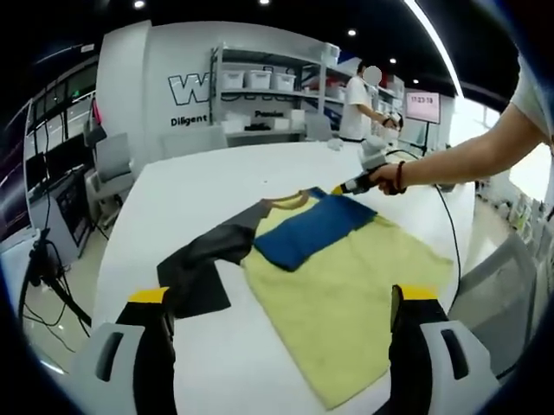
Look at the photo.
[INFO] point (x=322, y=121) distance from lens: 2.41 metres
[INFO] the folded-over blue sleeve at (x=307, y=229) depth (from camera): 0.36 metres
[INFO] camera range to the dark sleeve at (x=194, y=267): 0.26 metres
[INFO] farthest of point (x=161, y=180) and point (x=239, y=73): point (x=239, y=73)
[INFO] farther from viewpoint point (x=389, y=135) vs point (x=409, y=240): point (x=389, y=135)
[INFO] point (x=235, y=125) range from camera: 1.98 metres
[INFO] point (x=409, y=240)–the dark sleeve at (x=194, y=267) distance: 0.43 metres
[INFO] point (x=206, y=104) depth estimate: 2.14 metres
